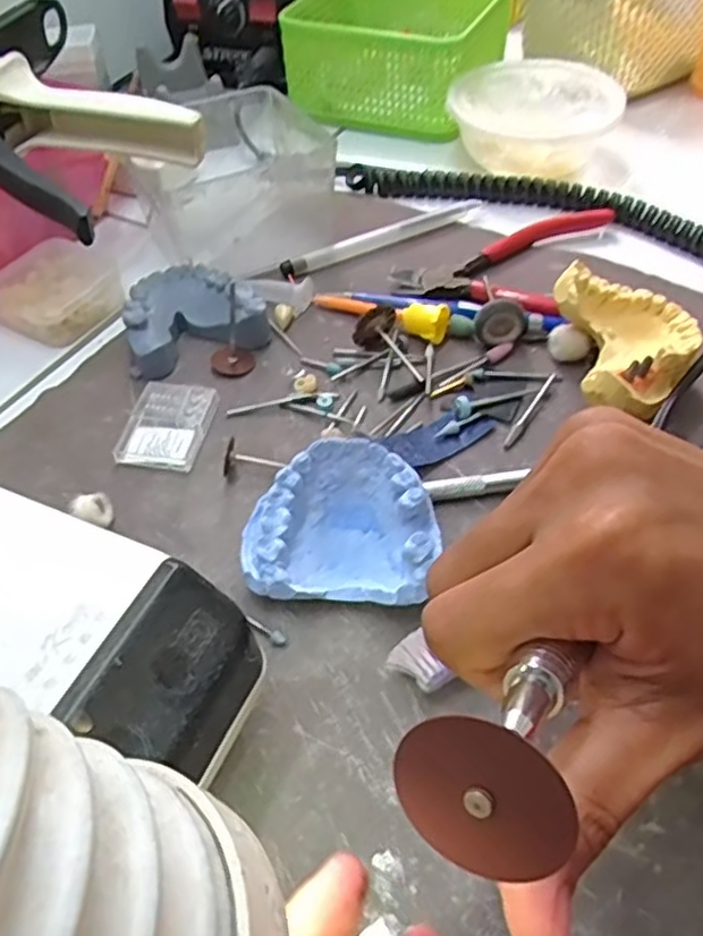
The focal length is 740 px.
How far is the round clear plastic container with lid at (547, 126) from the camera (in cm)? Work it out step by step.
Opposite edges: (446, 107), (626, 107)
True size ≈ 11.3 cm
Size in the image = 626 − 446 = 180 px
Distance from the camera = focal length × true size ÷ size in the image = 740 × 11.3 ÷ 180 = 46.5 cm
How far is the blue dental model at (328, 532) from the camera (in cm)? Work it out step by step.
Opposite edges: (241, 536), (441, 536)
True size ≈ 7.3 cm
Size in the image = 441 − 241 = 200 px
Distance from the camera = focal length × true size ÷ size in the image = 740 × 7.3 ÷ 200 = 27.0 cm
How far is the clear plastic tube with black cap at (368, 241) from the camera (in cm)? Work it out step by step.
Opposite edges: (280, 273), (478, 204)
True size ≈ 11.8 cm
Size in the image = √((478 − 280)² + (273 − 204)²) = 210 px
Distance from the camera = focal length × true size ÷ size in the image = 740 × 11.8 ÷ 210 = 41.6 cm
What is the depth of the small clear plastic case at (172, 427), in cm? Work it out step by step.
Opposite edges: (115, 462), (217, 391)
True size ≈ 5.5 cm
Size in the image = √((217 − 115)² + (462 − 391)²) = 124 px
Distance from the camera = focal length × true size ÷ size in the image = 740 × 5.5 ÷ 124 = 32.8 cm
